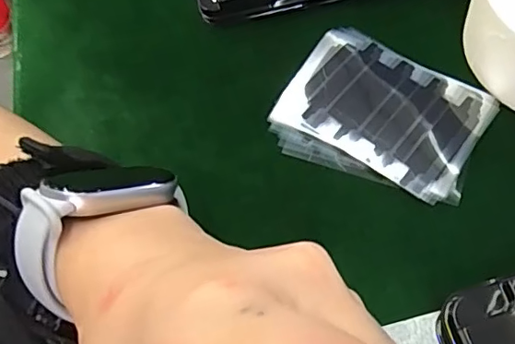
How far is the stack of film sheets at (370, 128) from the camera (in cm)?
29.5
